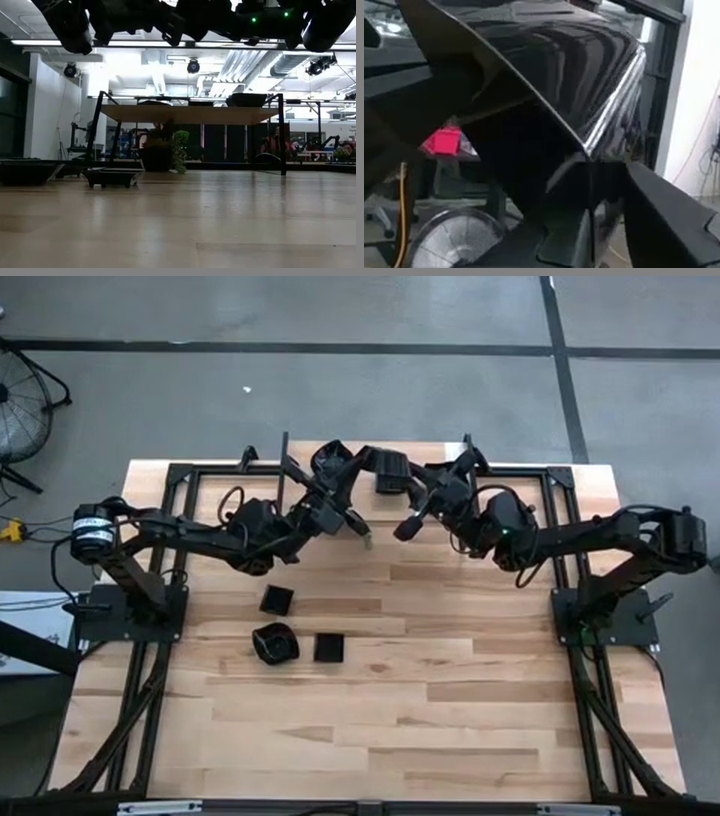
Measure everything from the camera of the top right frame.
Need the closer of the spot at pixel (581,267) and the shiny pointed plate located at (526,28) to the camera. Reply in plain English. Closer: the spot at pixel (581,267)
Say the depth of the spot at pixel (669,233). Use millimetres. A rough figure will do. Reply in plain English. Looks like 70 mm.
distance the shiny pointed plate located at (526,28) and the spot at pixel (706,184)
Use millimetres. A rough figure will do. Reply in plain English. The distance is about 5169 mm.
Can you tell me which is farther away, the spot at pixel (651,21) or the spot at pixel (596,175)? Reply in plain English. The spot at pixel (651,21), it's more distant.
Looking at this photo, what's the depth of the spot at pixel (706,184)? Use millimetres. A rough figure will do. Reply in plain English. Approximately 4852 mm.
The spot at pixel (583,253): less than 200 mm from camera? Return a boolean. True
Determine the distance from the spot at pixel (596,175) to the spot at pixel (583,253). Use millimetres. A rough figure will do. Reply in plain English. Looks like 25 mm.
